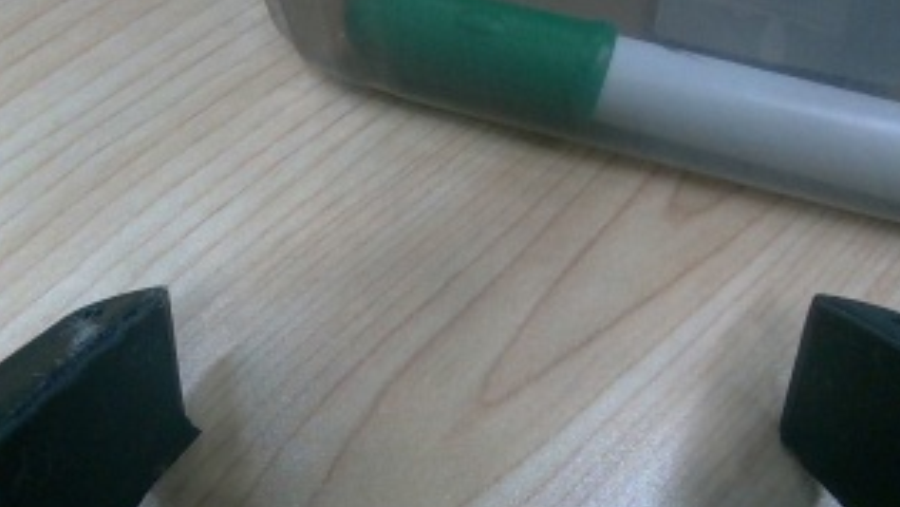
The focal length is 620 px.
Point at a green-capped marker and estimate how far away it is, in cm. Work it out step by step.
Position in the image: (482, 52)
Edge pixels: (344, 20), (605, 79)
Size in the image = √((605 - 344)² + (79 - 20)²) = 268 px
Actual size ≈ 4.7 cm
Distance from the camera = focal length · actual size / size in the image = 620 · 4.7 / 268 = 10.9 cm
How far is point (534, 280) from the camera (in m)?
0.11
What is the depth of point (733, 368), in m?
0.10
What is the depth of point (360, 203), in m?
0.12
